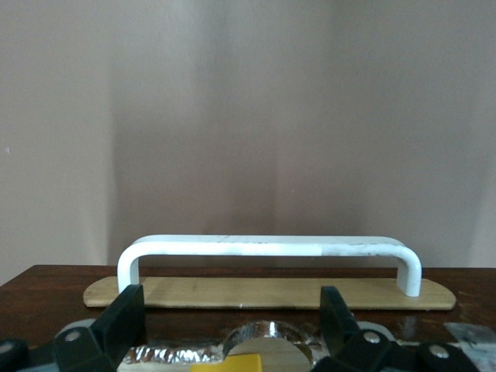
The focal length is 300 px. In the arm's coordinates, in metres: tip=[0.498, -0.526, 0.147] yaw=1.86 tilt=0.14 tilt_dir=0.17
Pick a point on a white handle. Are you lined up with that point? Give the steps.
White handle: at (252, 246)
Where the gripper would land: (233, 291)
Offset right in the image ≈ 0.011 m
Offset up in the image ≈ 0.024 m
Image right, in the arm's axes = (cos(yaw), sin(yaw)) = (cos(1.86), sin(1.86)) = (-0.285, 0.958)
Image up, in the arm's axes = (-sin(yaw), cos(yaw)) = (-0.958, -0.285)
Move = offset right × image right + offset up × image up = 0.011 × (-0.285, 0.958) + 0.024 × (-0.958, -0.285) = (-0.026, 0.004) m
Goal = tip + move = (0.498, -0.526) + (-0.026, 0.004) = (0.472, -0.522) m
Length of the move = √((-0.026)² + 0.004²) = 0.026 m
Lined up (within 0.02 m)? 0.026 ≥ 0.02, so no
